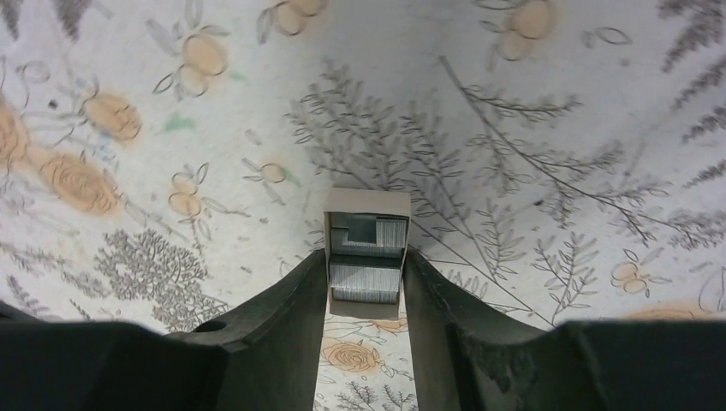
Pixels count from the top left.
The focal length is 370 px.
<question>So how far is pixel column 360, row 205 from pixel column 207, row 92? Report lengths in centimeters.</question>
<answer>about 6.2 cm</answer>
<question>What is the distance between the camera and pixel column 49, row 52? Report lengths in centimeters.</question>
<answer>about 11.6 cm</answer>
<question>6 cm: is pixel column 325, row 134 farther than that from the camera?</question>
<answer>yep</answer>
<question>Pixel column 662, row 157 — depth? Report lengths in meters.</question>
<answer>about 0.116 m</answer>
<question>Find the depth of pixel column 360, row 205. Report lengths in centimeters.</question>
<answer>about 12.9 cm</answer>
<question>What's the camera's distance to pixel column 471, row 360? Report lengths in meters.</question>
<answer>about 0.053 m</answer>
